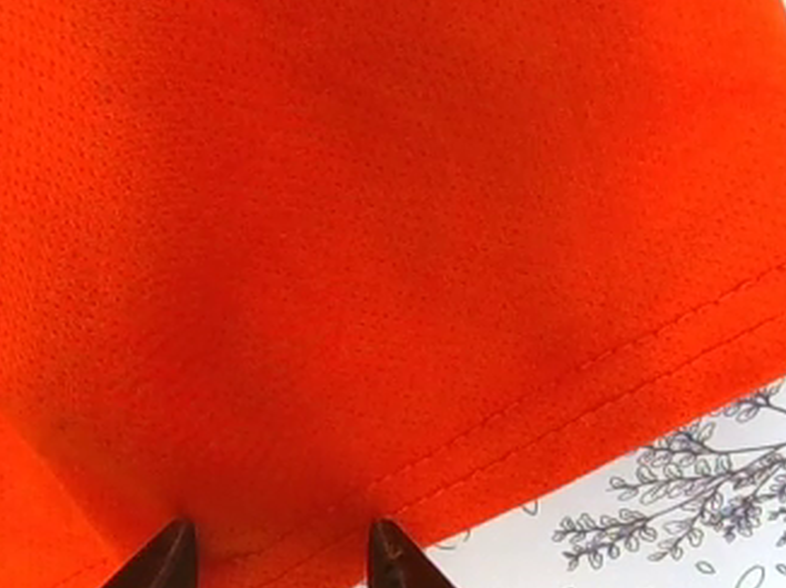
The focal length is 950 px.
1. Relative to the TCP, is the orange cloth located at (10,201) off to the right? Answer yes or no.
No.
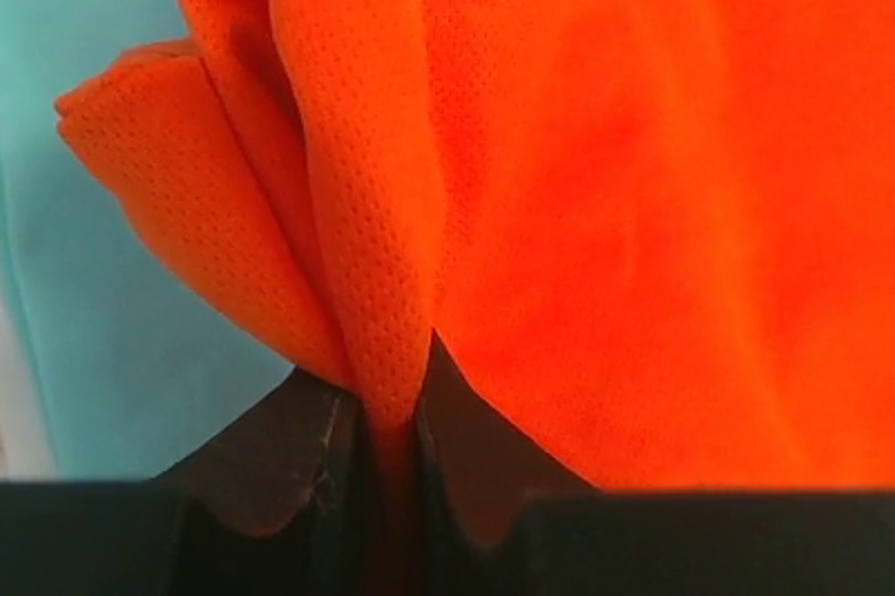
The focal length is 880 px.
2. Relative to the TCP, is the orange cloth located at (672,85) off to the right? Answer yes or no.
Yes.
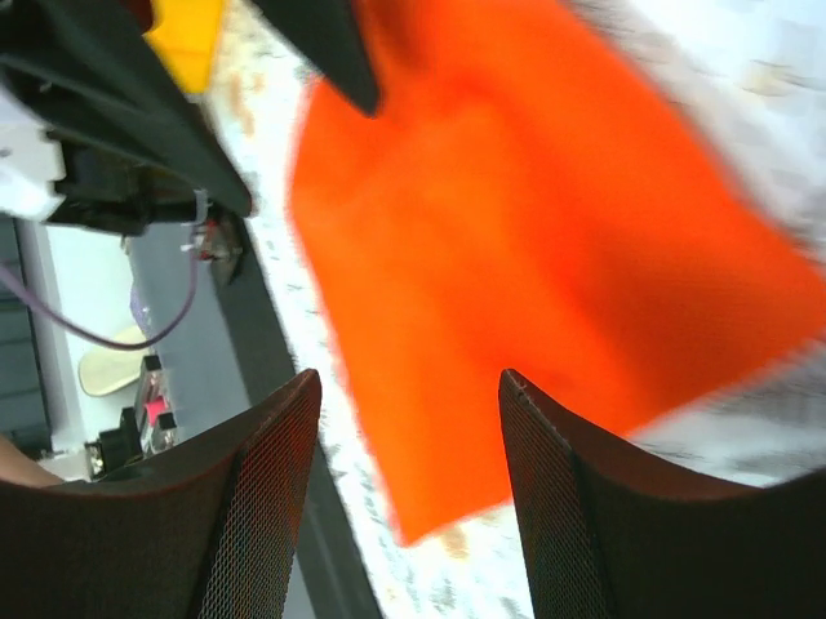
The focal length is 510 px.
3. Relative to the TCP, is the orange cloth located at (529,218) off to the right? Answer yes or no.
Yes.
